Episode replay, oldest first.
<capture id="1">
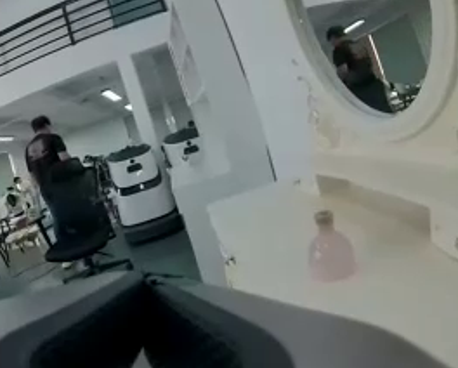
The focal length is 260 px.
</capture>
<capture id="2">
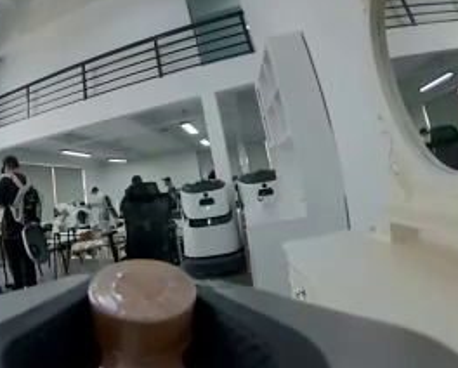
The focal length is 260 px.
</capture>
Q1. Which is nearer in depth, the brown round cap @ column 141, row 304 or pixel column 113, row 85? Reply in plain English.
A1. That would be the brown round cap @ column 141, row 304.

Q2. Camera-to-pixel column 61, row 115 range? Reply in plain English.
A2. Approximately 3.96 meters.

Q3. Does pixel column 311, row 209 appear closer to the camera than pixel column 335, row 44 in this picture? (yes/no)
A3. no

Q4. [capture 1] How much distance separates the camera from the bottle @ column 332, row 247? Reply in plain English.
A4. I'd estimate 0.44 meters.

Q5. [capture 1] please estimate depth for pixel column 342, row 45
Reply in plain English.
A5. About 0.66 meters.

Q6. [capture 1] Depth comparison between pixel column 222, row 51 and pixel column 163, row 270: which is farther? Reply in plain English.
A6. Pixel column 163, row 270 is the farther one.

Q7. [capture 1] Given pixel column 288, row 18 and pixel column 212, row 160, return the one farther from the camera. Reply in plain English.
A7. Pixel column 212, row 160 is further away.

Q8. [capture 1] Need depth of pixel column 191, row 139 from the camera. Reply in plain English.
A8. It's 2.80 meters away.

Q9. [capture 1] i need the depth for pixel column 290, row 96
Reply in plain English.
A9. 1.07 meters, roughly.

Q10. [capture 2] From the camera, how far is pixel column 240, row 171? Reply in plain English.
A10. Estimated at 7.77 meters.

